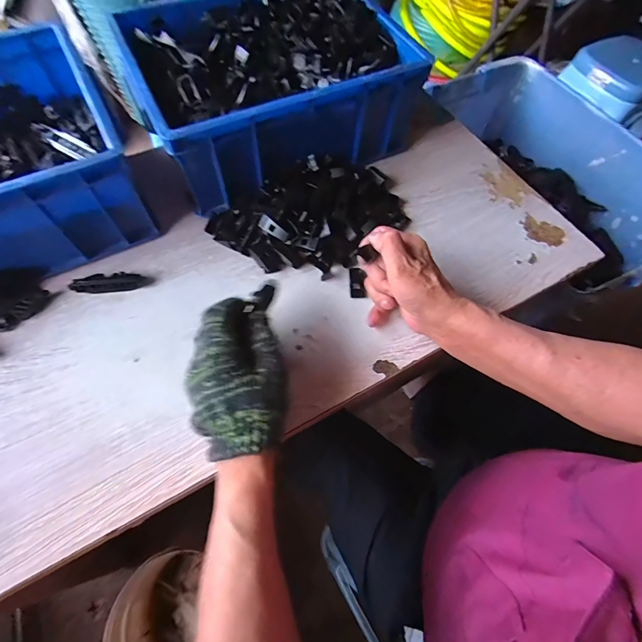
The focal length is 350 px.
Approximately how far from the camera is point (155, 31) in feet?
1.499

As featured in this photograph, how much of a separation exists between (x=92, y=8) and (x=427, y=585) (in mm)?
1687

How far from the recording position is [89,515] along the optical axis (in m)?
0.315

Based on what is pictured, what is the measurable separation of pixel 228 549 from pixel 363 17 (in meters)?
0.620

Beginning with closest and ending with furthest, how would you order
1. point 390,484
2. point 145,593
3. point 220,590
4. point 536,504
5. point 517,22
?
1. point 220,590
2. point 536,504
3. point 390,484
4. point 145,593
5. point 517,22

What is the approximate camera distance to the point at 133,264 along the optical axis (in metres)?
0.429

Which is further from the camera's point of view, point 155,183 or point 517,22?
point 517,22

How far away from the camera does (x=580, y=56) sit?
1.192 meters

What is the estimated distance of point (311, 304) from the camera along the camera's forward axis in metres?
0.418

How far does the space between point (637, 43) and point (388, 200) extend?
1.533m

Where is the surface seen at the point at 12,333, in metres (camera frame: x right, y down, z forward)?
(-0.338, 0.014, 0.386)

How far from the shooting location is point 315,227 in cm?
43.2

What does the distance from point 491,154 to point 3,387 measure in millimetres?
695

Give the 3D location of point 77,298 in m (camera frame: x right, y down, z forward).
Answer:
(-0.280, -0.026, 0.406)

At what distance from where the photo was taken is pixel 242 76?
462 mm

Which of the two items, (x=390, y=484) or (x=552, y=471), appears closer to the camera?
(x=552, y=471)

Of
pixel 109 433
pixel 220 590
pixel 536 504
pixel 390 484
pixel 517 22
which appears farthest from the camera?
pixel 517 22

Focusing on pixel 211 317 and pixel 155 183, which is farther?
pixel 155 183

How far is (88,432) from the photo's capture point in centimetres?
34.6

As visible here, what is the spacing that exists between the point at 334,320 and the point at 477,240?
0.230 meters

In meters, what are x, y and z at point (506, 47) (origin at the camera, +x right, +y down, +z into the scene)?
(0.857, -1.263, 1.629)

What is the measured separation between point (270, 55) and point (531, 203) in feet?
1.342

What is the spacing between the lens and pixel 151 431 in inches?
13.77
